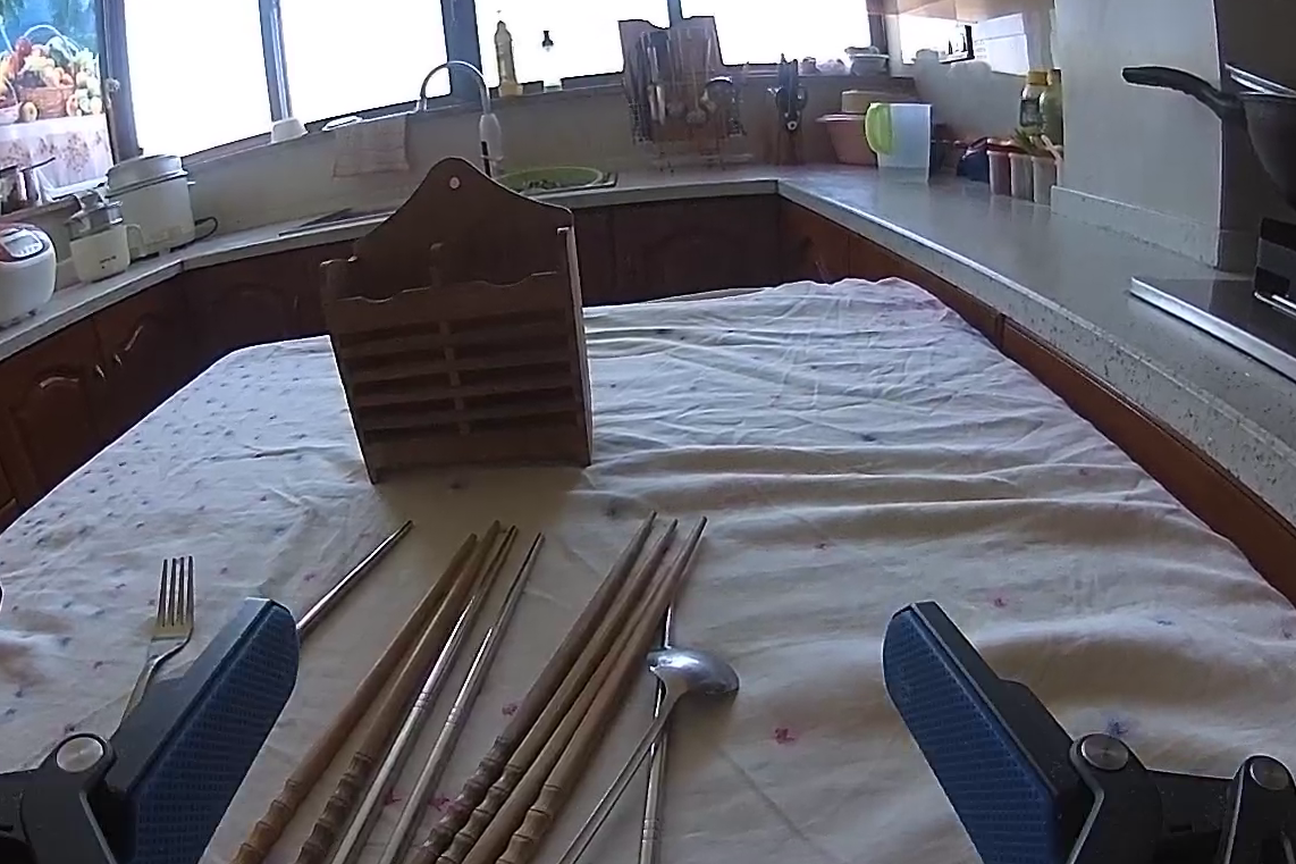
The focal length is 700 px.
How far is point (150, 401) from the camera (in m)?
1.35
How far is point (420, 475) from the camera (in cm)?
41.6
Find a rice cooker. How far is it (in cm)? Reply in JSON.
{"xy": [9, 270], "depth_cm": 98.4}
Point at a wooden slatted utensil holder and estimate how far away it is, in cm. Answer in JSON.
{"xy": [451, 316], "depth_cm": 37.9}
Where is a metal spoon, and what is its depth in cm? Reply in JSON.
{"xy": [697, 674], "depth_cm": 23.2}
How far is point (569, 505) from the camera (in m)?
0.37
